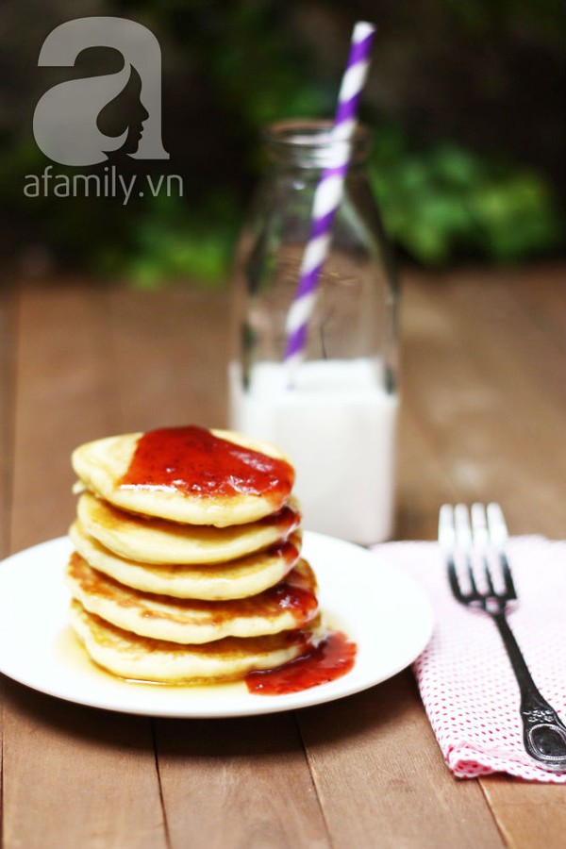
Question: What is the real-world size of the glass milk bottle at its longest, in inches? A rough figure will do.
Answer: about 7 in

Question: Is the stack of pancakes small enough across to fit a 5 in opening? Reply YES or NO.
Answer: YES

Question: Before I go further, how long is the golden brown pancake at pixel (194, 612), in inches? A rough figure will do.
Answer: about 3 in

Question: Quick check: width of the glass milk bottle, in inches? A rough figure will do.
Answer: about 3 in

